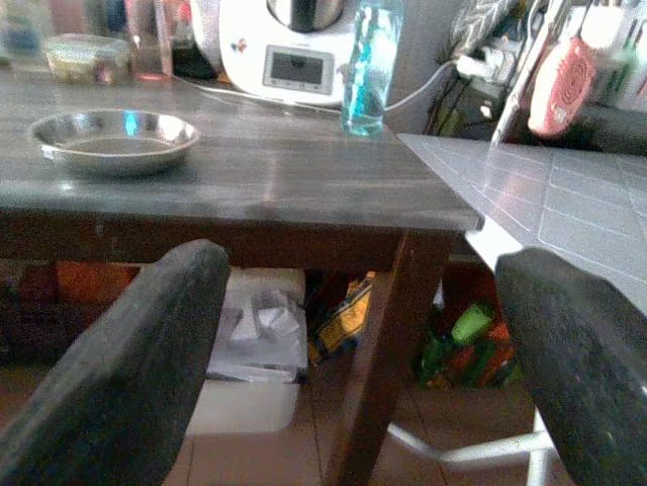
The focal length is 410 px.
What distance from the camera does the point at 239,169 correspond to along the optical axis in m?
0.443

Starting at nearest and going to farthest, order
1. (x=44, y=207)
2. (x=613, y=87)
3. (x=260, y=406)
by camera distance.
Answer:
1. (x=44, y=207)
2. (x=613, y=87)
3. (x=260, y=406)

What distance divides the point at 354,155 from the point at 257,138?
0.434 ft

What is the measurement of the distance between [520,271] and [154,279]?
0.249 feet

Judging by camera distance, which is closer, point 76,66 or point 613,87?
point 76,66

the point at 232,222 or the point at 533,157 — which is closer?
the point at 232,222

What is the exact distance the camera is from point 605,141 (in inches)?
33.61

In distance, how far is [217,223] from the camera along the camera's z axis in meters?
0.378

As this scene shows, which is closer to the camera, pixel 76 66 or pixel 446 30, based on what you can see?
pixel 76 66

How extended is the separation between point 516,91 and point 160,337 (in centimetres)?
75.4

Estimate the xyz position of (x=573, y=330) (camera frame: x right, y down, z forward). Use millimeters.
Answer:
(44, 16, 70)

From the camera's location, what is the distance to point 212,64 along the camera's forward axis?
856 mm

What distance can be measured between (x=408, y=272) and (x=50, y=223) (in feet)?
1.185

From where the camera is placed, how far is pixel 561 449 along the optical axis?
7.5 centimetres

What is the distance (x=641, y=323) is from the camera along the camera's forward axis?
0.211ft

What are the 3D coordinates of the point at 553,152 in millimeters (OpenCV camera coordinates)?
(409, -149, 715)

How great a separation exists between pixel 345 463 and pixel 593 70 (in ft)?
2.507

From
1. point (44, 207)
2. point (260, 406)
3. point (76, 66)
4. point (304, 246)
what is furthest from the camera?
point (260, 406)

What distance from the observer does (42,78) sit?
67.4 centimetres

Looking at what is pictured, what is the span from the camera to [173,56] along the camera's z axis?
2.622 feet

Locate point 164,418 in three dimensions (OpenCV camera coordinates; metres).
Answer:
(-0.026, 0.030, 0.068)

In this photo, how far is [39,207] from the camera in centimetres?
34.8

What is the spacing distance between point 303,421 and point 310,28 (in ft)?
2.736
